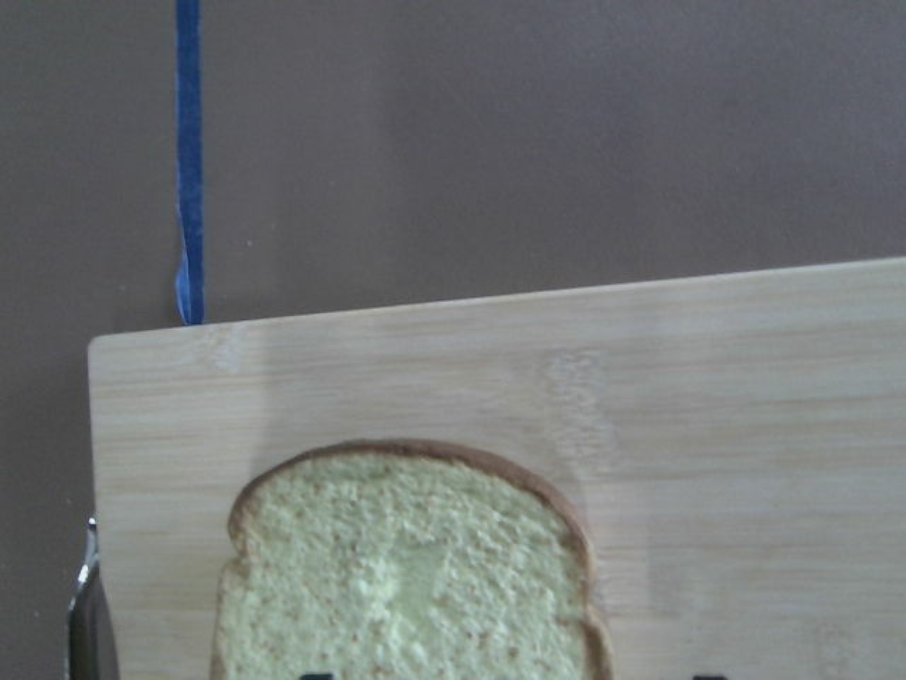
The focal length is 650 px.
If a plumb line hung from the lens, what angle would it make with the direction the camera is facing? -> 13 deg
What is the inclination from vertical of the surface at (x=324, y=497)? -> 88 deg
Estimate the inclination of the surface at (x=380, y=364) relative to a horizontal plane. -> 1 deg
